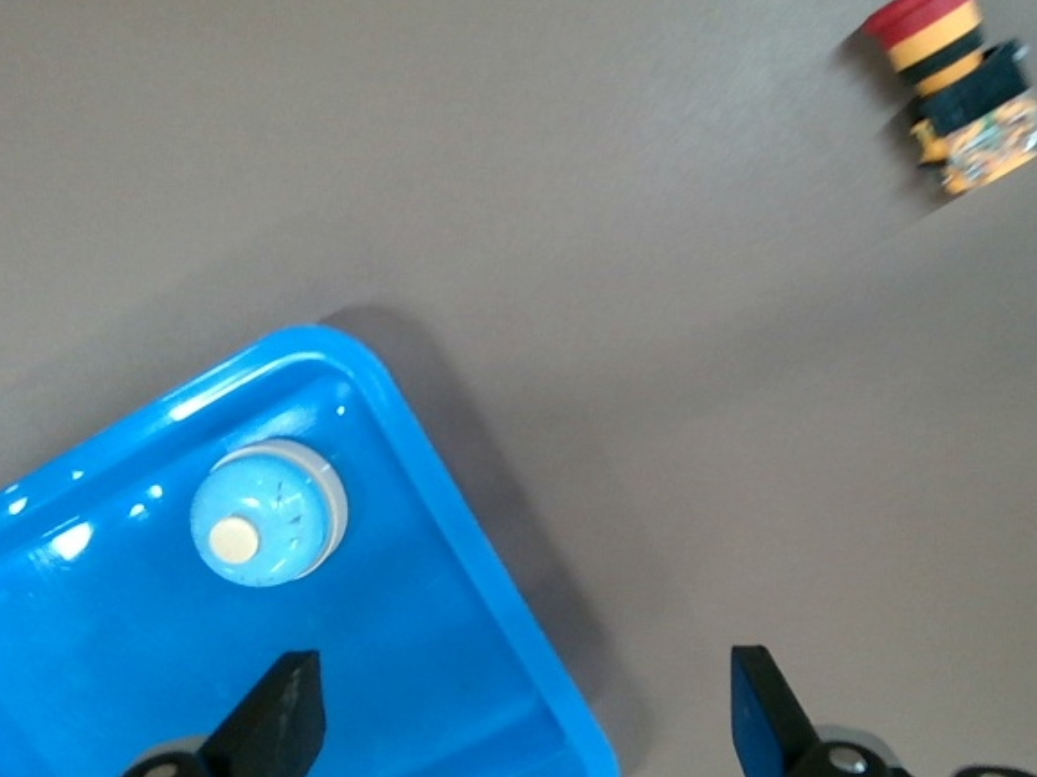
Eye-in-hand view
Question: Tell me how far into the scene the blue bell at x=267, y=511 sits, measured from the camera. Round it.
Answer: 28 cm

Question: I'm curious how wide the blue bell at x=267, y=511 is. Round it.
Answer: 6 cm

